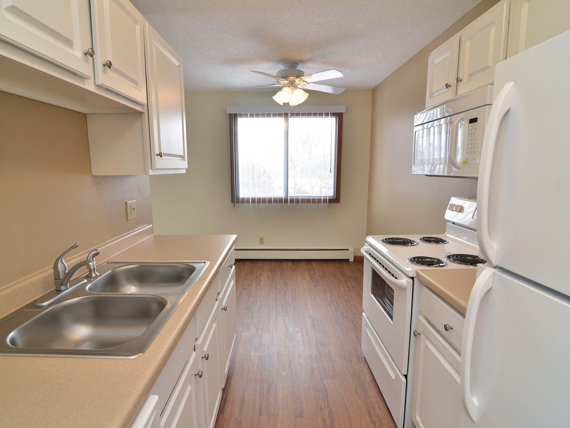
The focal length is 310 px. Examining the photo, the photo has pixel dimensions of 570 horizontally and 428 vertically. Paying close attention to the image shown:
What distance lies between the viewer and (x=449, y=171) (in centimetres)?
173

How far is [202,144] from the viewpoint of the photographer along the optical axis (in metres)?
4.47

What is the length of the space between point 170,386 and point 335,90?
3055 millimetres

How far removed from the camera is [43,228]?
1.24 metres

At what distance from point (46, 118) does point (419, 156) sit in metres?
2.05

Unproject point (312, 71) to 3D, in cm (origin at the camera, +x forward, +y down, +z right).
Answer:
(350, -159, 30)

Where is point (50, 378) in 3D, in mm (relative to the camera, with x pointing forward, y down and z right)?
(736, 396, -568)

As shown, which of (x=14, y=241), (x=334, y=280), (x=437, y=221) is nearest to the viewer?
(x=14, y=241)

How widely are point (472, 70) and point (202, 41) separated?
2.08 m

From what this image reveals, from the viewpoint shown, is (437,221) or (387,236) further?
(437,221)

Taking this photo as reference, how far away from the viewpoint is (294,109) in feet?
14.1

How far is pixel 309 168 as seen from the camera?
14.6 ft

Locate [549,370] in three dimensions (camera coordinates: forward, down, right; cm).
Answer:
(67, 32, 54)

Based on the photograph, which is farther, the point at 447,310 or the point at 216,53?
the point at 216,53

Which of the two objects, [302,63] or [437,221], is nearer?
[437,221]

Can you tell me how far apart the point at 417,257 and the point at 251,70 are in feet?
8.18

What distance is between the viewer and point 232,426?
1732 millimetres

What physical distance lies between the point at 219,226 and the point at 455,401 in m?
3.80

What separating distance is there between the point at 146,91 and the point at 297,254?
348 centimetres

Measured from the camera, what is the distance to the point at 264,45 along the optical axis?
2.75 metres

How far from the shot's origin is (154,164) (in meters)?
1.61

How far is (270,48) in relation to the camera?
281 centimetres

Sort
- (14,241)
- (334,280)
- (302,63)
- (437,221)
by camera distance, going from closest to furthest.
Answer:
(14,241) → (437,221) → (302,63) → (334,280)
